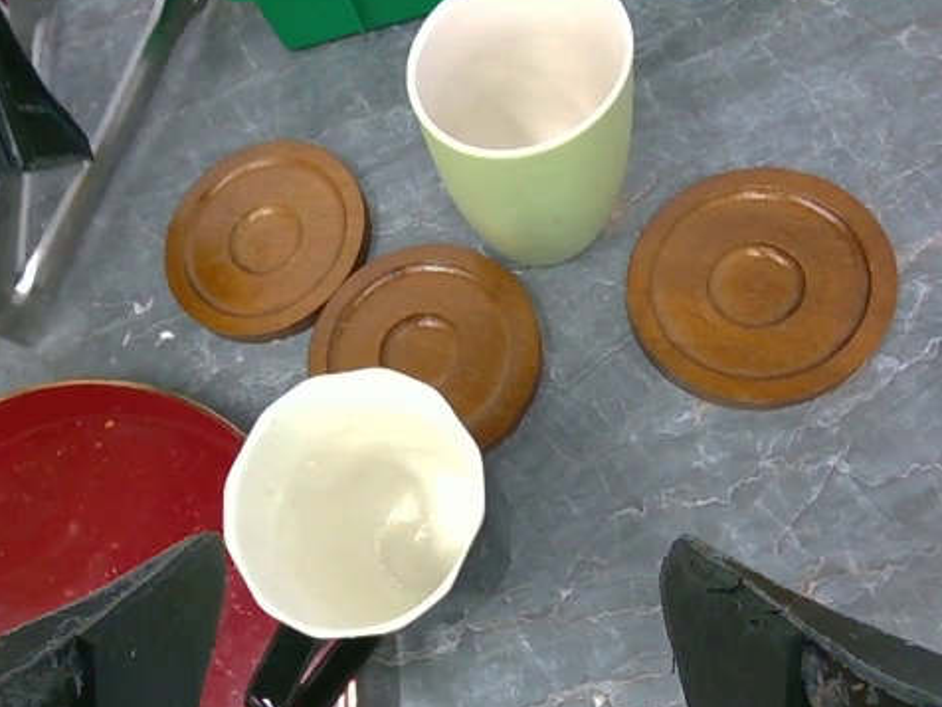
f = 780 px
Considering the green crate at (305, 16) and the pale green mug at (521, 70), the object closer to the gripper's fingertips is the pale green mug.
The red plate at (50, 490) lies, in relation to the green crate at (305, 16), on the left side of it in the image.
Considering only the image's vertical axis, the way the red plate at (50, 490) lies from the green crate at (305, 16) is down.
